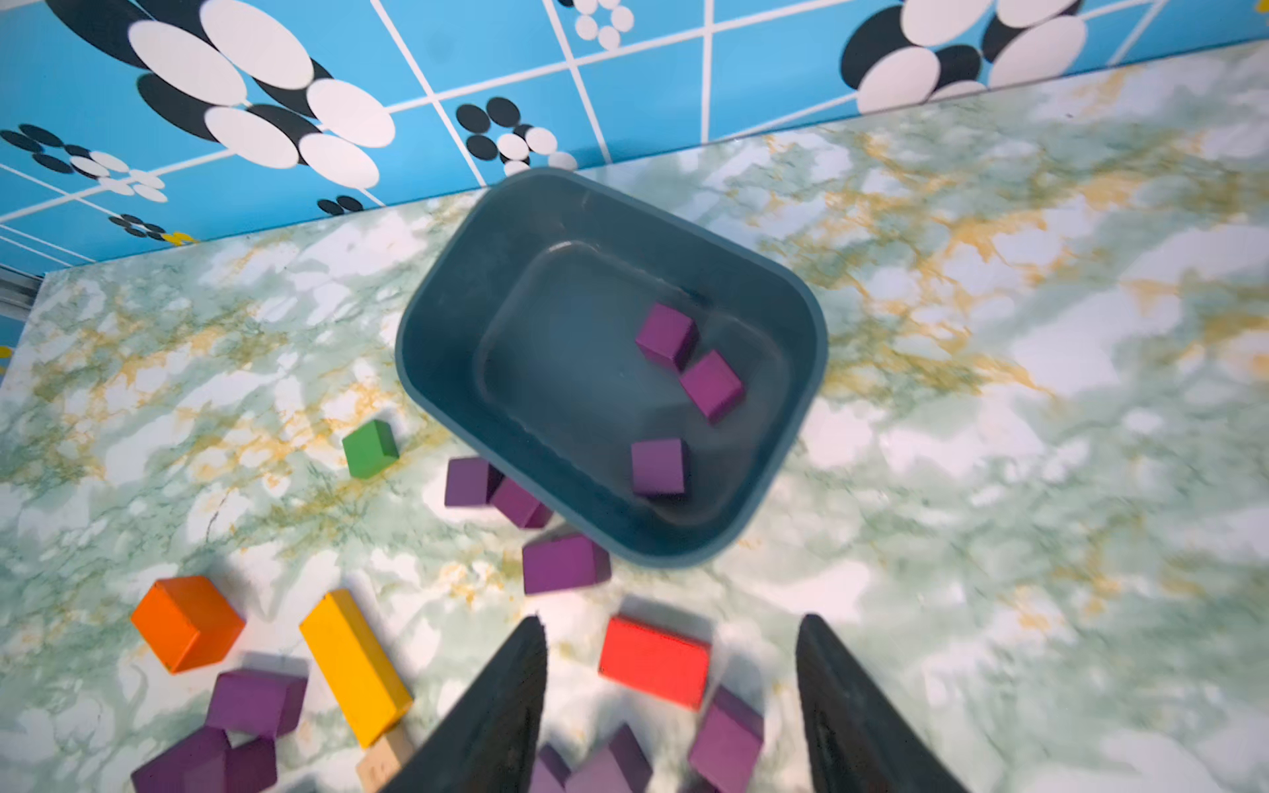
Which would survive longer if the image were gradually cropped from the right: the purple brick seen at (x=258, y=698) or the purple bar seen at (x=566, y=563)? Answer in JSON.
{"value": "the purple brick"}

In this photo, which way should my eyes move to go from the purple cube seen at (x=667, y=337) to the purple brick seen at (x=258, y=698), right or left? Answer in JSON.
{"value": "left"}

